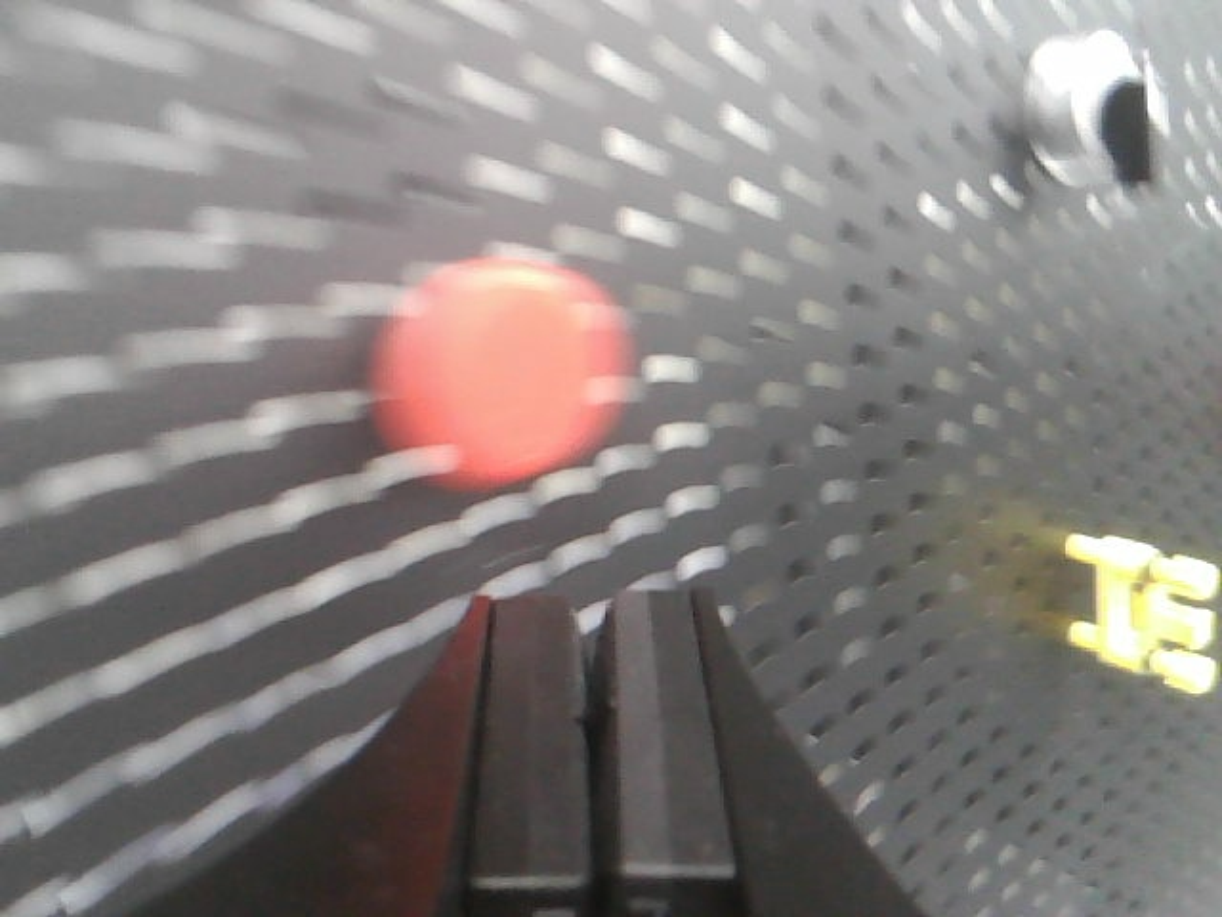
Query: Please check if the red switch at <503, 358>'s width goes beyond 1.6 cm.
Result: yes
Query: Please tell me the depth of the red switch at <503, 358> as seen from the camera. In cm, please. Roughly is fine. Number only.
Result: 16
